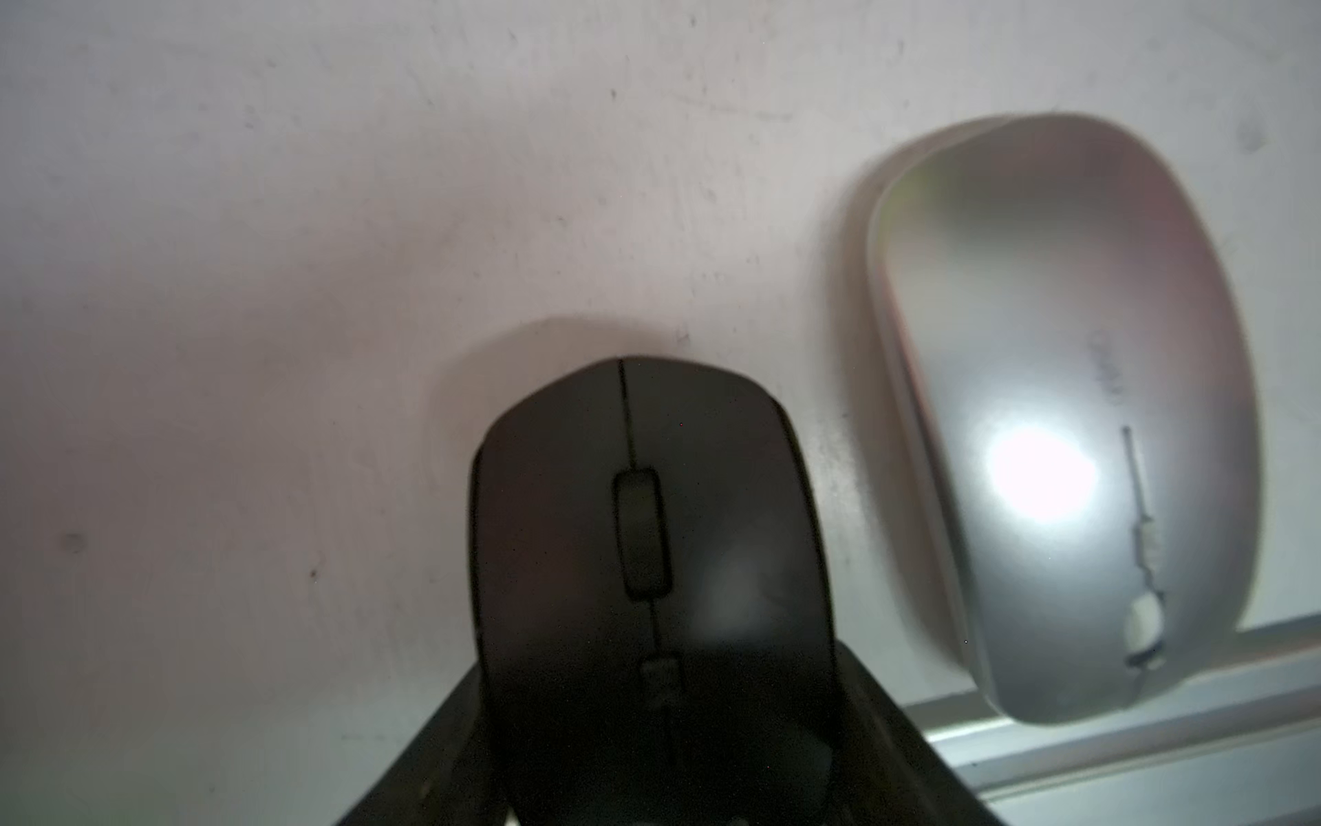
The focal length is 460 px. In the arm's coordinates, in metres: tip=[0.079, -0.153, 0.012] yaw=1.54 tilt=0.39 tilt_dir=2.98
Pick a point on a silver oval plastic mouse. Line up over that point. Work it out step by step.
Silver oval plastic mouse: pixel (1066, 351)
Spot straight below the gripper: (659, 649)
Error right in the image ≈ 0.066 m
Error up in the image ≈ 0.060 m
Image right, in the arm's axes = (cos(yaw), sin(yaw)) = (cos(1.54), sin(1.54)) = (0.031, 1.000)
Image up, in the arm's axes = (-sin(yaw), cos(yaw)) = (-1.000, 0.031)
Move = error right × image right + error up × image up = 0.066 × (0.031, 1.000) + 0.060 × (-1.000, 0.031) = (-0.058, 0.068) m
Goal = tip + move = (0.079, -0.153) + (-0.058, 0.068) = (0.021, -0.085) m
Length of the move = √((-0.058)² + 0.068²) = 0.089 m
Already lined up (within 0.02 m)? 0.089 ≥ 0.02, so no
